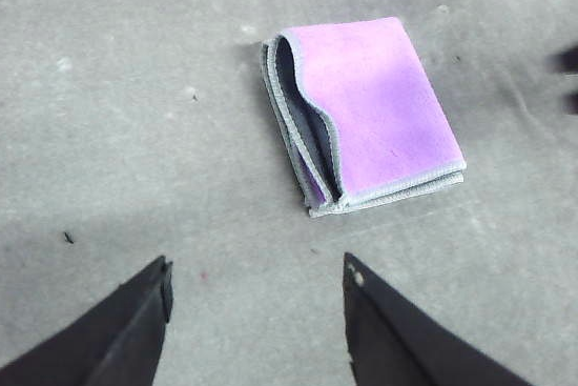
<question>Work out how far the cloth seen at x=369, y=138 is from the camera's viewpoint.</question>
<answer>30 centimetres</answer>
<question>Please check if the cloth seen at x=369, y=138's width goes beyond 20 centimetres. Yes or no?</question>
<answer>no</answer>
